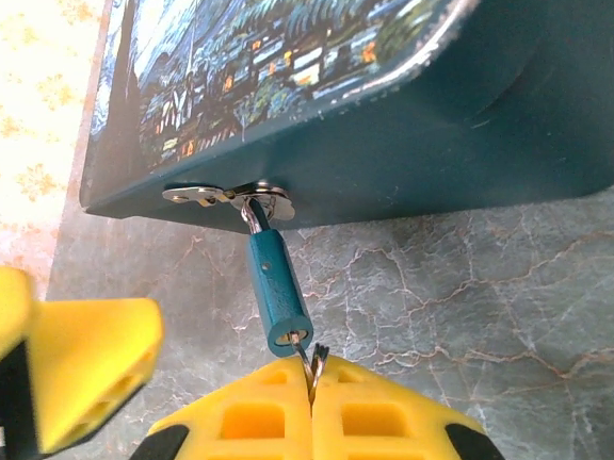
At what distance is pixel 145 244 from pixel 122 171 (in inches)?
8.04

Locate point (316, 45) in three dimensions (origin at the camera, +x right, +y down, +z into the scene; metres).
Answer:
(0.001, -0.027, 0.061)

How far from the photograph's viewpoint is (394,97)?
51mm

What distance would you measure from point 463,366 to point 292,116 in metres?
0.09

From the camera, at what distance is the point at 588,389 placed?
0.09 meters

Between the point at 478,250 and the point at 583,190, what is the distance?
3.1 cm

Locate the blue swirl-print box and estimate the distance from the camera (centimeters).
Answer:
(396, 129), 6.1 centimeters

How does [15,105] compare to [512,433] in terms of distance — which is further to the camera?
[15,105]

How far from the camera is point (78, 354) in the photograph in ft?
0.52

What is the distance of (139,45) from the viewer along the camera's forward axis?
0.14 metres

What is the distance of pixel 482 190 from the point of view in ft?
0.31

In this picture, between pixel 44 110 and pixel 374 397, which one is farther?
pixel 44 110

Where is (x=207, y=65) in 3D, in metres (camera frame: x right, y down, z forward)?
(-0.022, -0.036, 0.089)

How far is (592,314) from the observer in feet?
0.30

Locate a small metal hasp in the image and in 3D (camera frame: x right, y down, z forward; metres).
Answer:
(228, 194), at (-0.020, -0.009, 0.107)

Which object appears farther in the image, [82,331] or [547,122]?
[82,331]

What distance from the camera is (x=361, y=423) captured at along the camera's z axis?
0.07m

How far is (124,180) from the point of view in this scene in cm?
12.3

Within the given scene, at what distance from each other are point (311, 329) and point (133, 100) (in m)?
0.09
